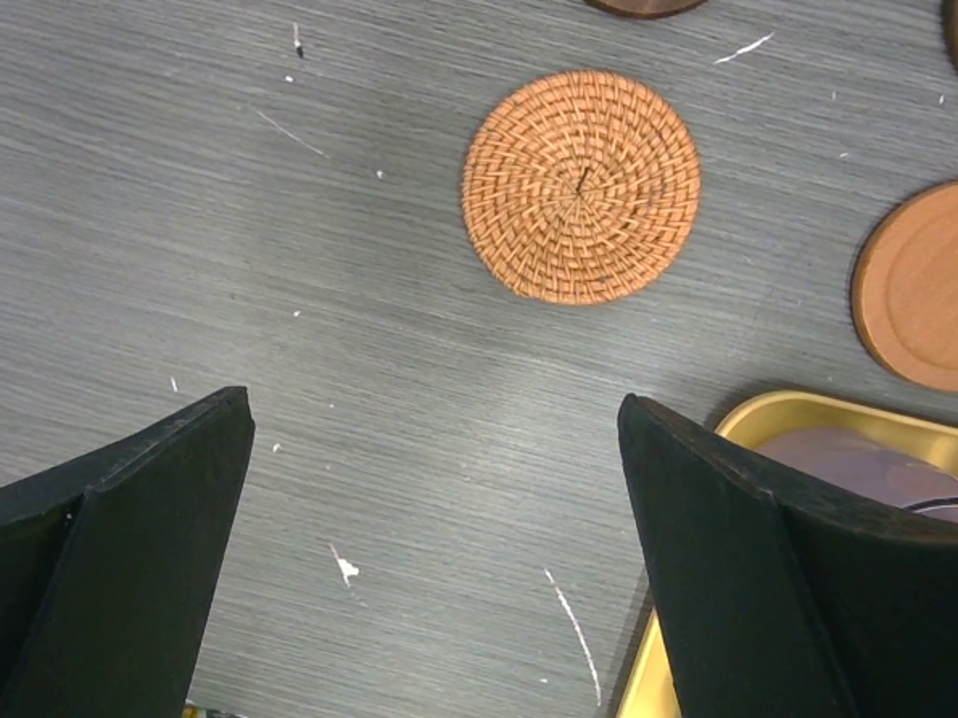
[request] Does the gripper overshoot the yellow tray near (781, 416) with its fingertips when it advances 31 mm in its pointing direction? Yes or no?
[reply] No.
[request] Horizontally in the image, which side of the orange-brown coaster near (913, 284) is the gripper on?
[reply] Left.
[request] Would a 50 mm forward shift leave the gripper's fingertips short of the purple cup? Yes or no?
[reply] No.
